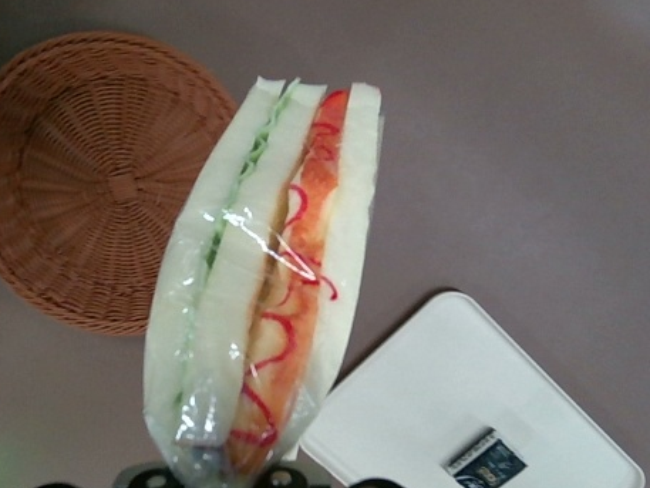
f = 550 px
The camera sees pixel (x=434, y=258) at a depth of 0.61 meters.
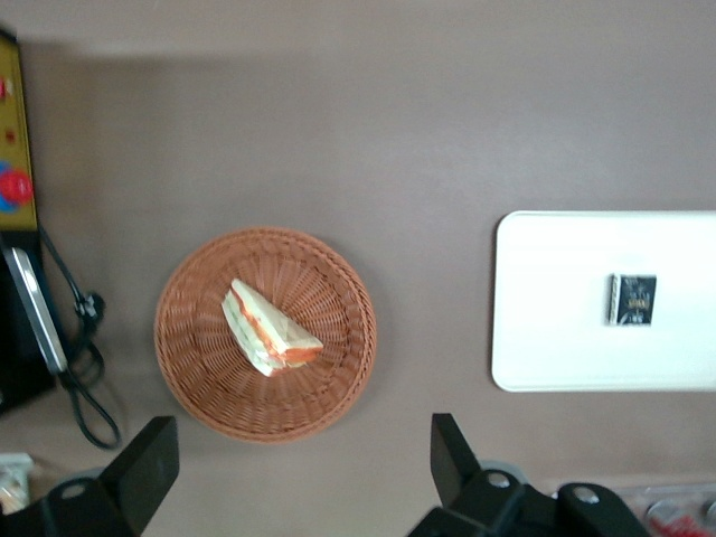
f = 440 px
The camera sees pixel (x=275, y=150) at a depth of 0.60 meters.
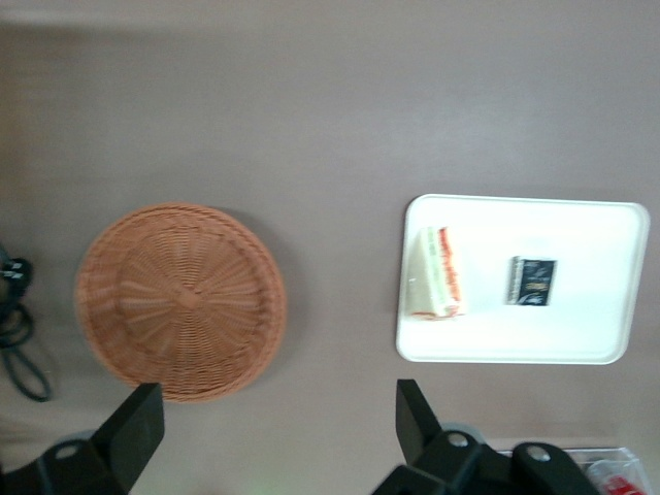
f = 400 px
The camera sees pixel (x=467, y=52) at a depth of 0.57 meters.
